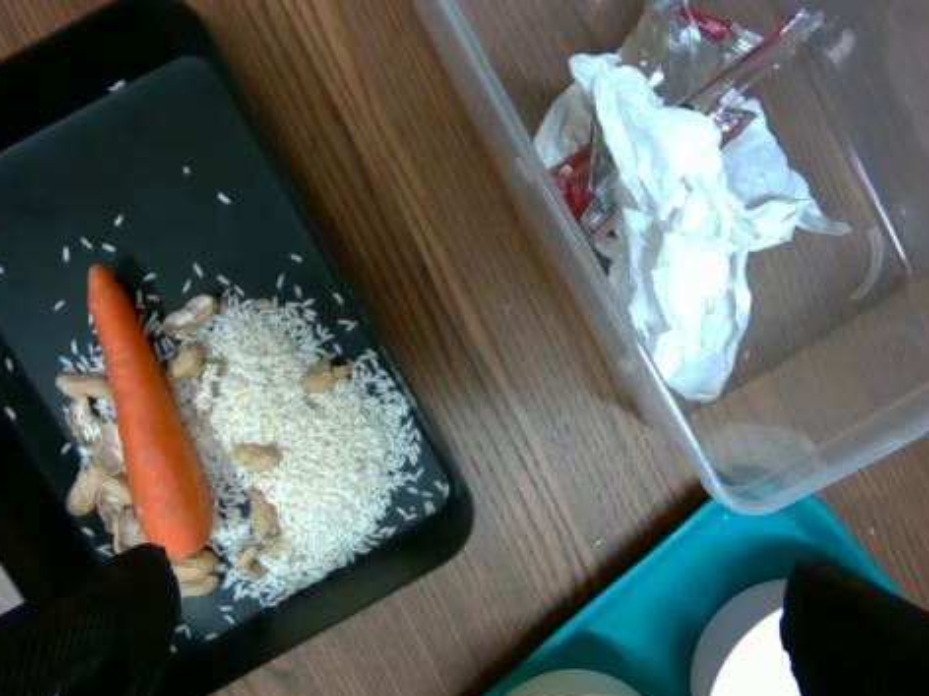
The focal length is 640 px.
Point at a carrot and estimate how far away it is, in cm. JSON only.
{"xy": [172, 498], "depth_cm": 28.0}
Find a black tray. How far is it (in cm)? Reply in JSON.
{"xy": [4, 170], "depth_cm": 28.9}
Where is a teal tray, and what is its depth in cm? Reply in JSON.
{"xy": [630, 638], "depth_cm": 32.8}
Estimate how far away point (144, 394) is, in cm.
28.0
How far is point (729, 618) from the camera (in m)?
0.320
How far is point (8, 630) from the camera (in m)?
0.066
